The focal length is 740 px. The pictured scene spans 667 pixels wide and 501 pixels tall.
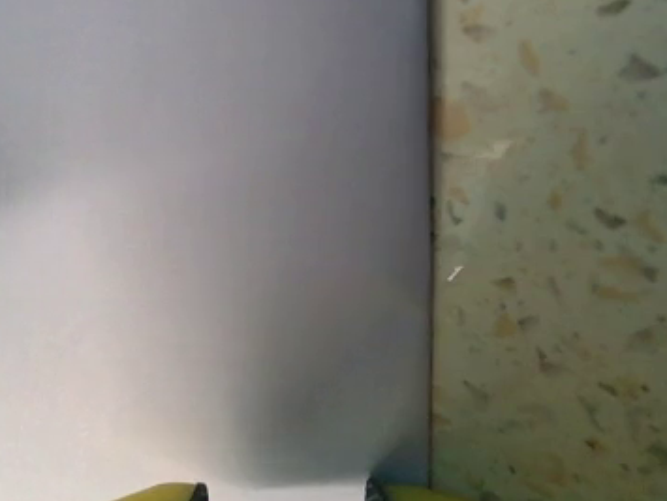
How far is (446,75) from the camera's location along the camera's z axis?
6.6cm

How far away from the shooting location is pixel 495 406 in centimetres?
7.7

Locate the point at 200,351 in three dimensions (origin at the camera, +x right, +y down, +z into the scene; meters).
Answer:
(-0.019, 0.014, 0.104)

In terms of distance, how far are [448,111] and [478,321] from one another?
2.1cm

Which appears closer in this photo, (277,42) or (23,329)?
(277,42)

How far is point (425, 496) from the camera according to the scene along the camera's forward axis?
0.08m

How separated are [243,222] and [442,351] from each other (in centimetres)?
2.8

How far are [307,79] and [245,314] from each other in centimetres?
3.4

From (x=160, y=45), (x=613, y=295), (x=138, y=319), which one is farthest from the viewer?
(x=138, y=319)

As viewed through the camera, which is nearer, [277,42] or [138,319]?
[277,42]

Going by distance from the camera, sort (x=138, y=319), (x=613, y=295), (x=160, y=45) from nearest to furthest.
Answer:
1. (x=613, y=295)
2. (x=160, y=45)
3. (x=138, y=319)

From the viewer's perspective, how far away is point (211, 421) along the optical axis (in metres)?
0.11

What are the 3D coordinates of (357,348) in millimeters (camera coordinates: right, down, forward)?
(3, 11, 86)

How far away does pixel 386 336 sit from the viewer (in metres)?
0.08

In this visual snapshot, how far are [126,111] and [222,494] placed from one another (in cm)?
6.2

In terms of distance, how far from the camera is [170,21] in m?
0.08

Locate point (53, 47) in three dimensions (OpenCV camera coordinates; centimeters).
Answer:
(-3.7, -2.6, 9.3)

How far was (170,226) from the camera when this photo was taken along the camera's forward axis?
3.77 inches

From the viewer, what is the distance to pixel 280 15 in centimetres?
7.2

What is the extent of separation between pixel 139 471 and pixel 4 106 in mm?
65

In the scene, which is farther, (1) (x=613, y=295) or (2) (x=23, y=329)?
(2) (x=23, y=329)

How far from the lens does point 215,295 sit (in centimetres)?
9.7
